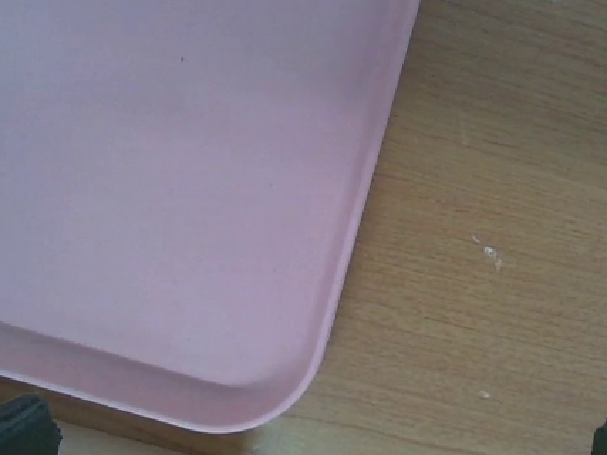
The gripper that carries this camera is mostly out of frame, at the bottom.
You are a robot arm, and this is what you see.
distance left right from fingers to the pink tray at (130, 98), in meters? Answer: Looks like 0.066 m left.
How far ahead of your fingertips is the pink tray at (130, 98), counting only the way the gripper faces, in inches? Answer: 4.4 in forward.
